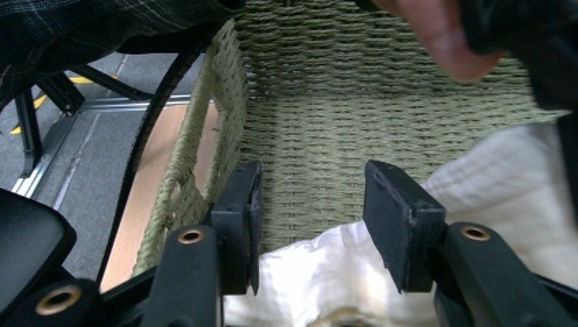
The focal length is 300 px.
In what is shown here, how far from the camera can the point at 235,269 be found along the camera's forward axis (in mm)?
76

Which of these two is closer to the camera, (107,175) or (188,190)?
(188,190)

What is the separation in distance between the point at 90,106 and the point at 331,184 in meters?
1.376

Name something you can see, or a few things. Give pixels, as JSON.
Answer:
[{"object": "cloth", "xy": [477, 198]}]

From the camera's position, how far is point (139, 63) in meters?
1.401

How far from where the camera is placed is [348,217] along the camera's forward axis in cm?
24.8

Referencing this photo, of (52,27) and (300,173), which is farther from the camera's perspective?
(300,173)

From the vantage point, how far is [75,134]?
119.4 cm

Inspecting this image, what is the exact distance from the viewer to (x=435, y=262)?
7.1 cm

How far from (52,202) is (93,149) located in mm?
235

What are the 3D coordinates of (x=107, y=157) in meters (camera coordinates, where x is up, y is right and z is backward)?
(0.022, -0.691, -1.123)

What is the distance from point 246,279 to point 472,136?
0.290 m

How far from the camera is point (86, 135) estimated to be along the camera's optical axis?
1.186 m

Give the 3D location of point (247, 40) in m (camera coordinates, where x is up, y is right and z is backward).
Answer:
(0.115, -0.038, -0.277)

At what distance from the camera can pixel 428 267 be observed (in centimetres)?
7.2

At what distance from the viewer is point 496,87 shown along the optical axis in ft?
1.014

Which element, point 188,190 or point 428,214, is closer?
point 428,214

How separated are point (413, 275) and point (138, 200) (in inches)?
10.10
